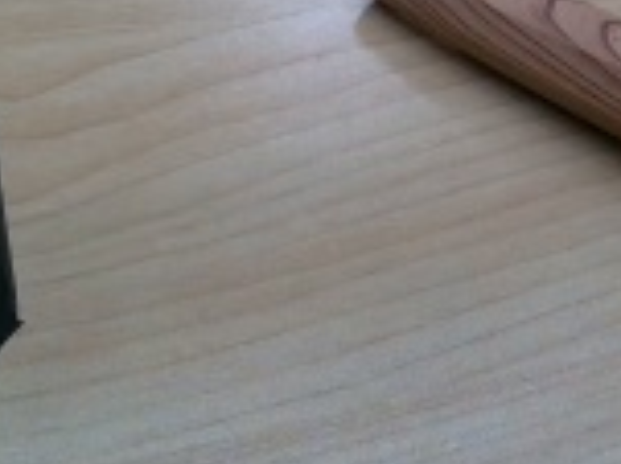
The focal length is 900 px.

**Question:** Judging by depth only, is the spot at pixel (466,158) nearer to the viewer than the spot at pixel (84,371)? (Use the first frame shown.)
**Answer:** no

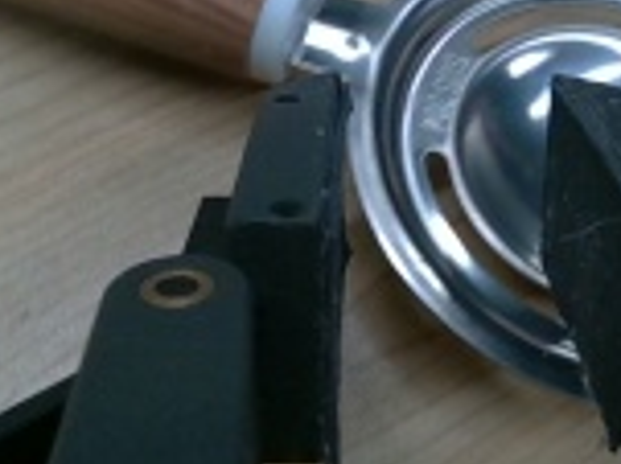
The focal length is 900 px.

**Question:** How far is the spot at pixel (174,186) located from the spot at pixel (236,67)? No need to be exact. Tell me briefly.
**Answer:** I get 2 centimetres.

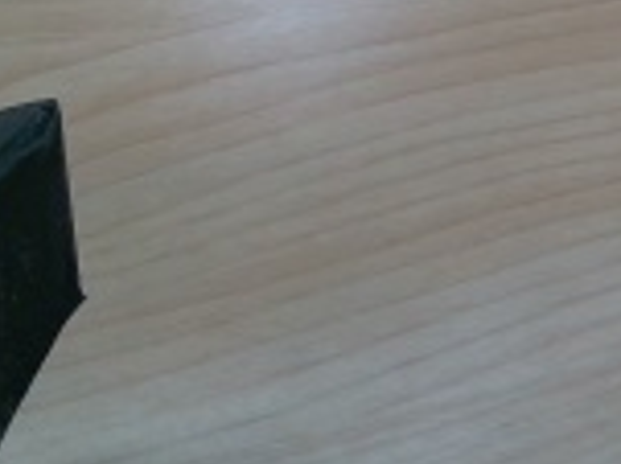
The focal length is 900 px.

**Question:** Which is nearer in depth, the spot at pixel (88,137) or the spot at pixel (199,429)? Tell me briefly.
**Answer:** That's the spot at pixel (199,429).

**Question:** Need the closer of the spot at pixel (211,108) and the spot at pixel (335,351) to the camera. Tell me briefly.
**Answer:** Closer: the spot at pixel (335,351)

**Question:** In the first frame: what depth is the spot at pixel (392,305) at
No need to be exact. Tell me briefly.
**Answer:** Its depth is about 14 centimetres.

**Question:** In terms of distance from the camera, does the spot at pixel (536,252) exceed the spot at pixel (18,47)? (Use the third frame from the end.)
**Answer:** no

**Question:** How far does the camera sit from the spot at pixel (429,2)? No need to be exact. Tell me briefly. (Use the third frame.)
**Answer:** 19 centimetres or so.

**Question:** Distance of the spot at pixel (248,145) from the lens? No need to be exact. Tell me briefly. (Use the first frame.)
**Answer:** About 16 centimetres from the camera.

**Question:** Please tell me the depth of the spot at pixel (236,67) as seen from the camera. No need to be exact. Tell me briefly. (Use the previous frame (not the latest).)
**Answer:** About 12 centimetres from the camera.

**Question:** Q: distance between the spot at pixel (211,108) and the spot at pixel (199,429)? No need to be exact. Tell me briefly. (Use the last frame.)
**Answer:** I'd say 6 centimetres.

